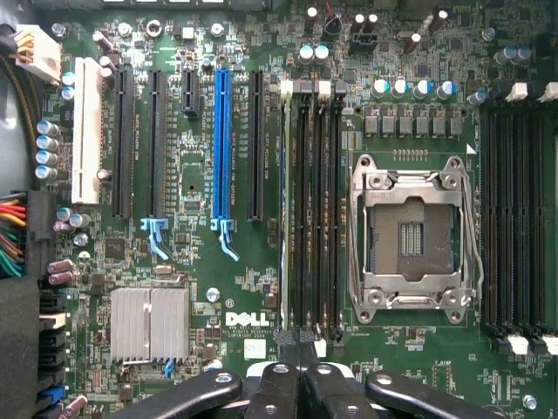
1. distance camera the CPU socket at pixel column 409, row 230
About 21.1 cm
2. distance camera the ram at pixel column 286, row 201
About 21.2 cm
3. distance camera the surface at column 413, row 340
About 21.1 cm
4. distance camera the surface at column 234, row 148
About 21.4 cm
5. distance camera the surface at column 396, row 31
About 21.6 cm
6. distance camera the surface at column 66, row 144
About 21.4 cm
